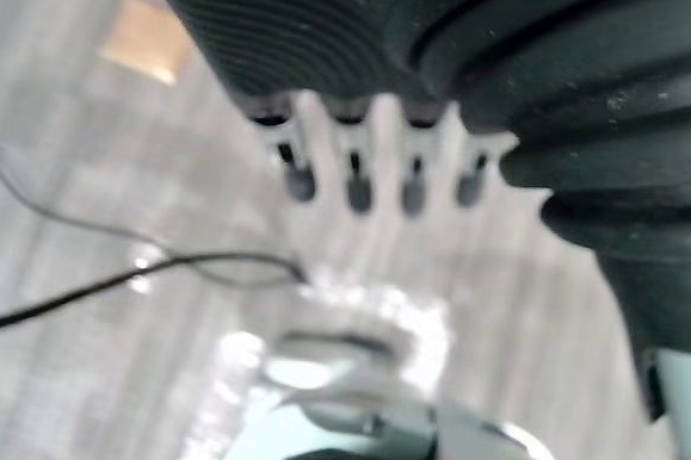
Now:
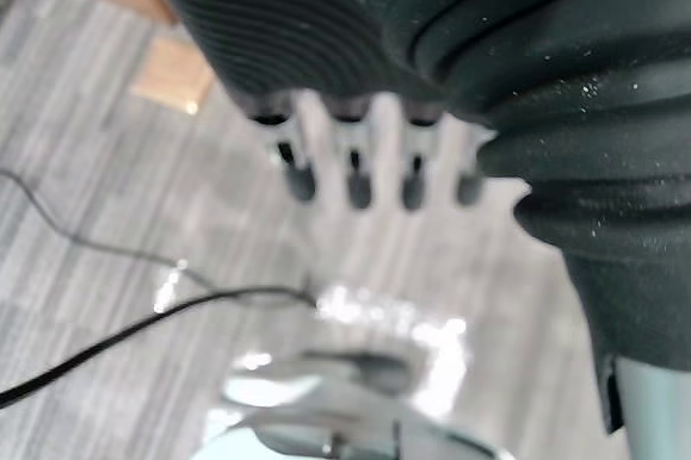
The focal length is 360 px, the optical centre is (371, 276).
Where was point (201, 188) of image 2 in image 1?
[178, 163]
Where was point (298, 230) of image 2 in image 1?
[283, 211]
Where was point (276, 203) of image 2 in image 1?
[259, 181]
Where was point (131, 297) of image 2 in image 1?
[107, 274]
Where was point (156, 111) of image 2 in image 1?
[128, 77]
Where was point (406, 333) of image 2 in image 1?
[390, 317]
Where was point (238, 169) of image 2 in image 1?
[218, 144]
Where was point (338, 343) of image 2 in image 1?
[324, 325]
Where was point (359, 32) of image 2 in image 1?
on the gripper
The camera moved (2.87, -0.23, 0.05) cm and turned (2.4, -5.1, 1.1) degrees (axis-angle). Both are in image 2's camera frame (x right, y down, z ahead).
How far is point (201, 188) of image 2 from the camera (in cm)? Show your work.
Match in image 1: (178, 163)
Lens distortion: small
Corrected for the turn = (178, 163) rotated by (-2.4, 5.1, -1.1) degrees = (218, 187)
Shift in x = 218 − 201 = 17 px
Pixels from centre = 218 − 371 = -153 px
Depth = (focal length × move right − pixels from centre × move ahead) / shift = (360 × 2.87 − (-153) × 0.05) / 17 = (1033.2 − (-7.65)) / 17 = 1040.85 / 17 = 61.2 cm
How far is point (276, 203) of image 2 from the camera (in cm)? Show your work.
Match in image 1: (259, 181)
Lens distortion: small
Corrected for the turn = (259, 181) rotated by (-2.4, 5.1, -1.1) degrees = (293, 201)
Shift in x = 293 − 276 = 17 px
Pixels from centre = 293 − 371 = -78 px
Depth = (focal length × move right − pixels from centre × move ahead) / shift = (360 × 2.87 − (-78) × 0.05) / 17 = (1033.2 − (-3.9)) / 17 = 1037.1 / 17 = 61.0 cm
